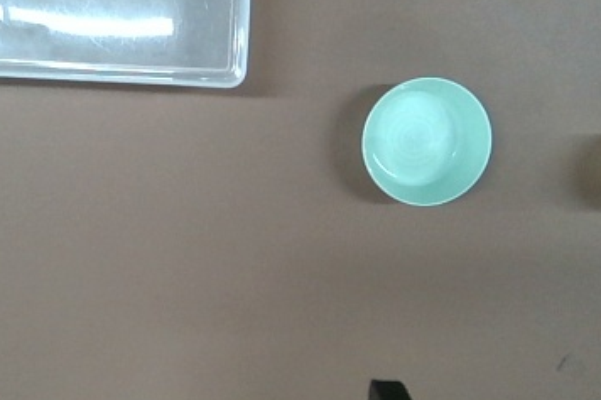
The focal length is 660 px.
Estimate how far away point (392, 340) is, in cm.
67.7
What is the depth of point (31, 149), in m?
0.664
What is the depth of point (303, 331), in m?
0.679
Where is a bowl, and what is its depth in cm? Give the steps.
Pixel: (426, 139)
Edges: (362, 141), (490, 141)
Size in pixels = 490 − 362 = 128 px
Actual size ≈ 11.9 cm
Depth = focal length × actual size ÷ size in pixels = 660 × 11.9 ÷ 128 = 61.4 cm
